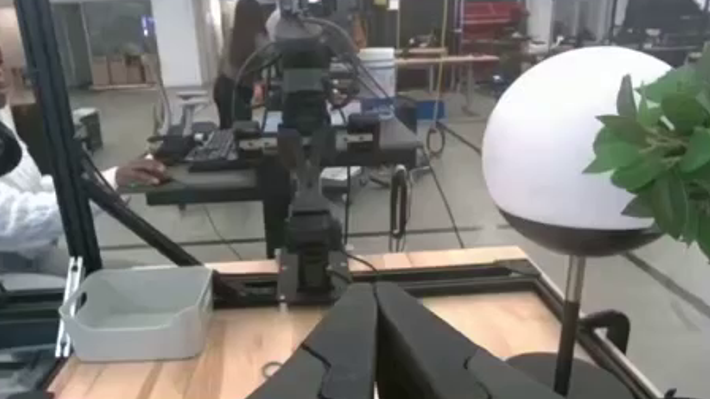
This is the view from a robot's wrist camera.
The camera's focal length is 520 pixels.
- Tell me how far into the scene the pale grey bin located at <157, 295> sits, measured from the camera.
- 31.6 inches
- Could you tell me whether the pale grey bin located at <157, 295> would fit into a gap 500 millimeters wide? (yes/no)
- yes
